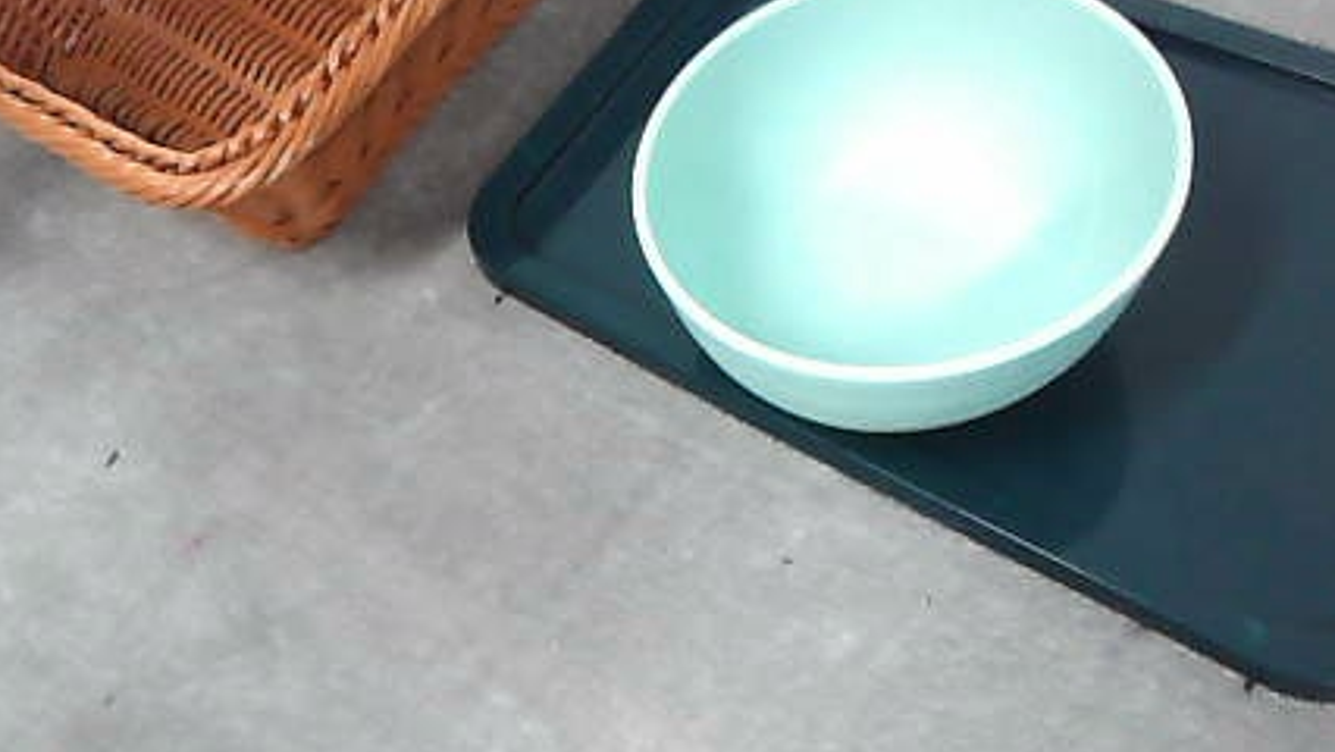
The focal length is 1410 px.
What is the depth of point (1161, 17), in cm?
38.4
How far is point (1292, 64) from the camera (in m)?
0.367
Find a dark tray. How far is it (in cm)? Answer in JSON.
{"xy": [1242, 477], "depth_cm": 32.3}
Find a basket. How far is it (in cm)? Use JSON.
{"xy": [164, 7], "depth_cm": 48.2}
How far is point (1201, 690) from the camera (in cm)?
30.8
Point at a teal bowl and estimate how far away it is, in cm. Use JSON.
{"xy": [916, 180], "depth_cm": 37.2}
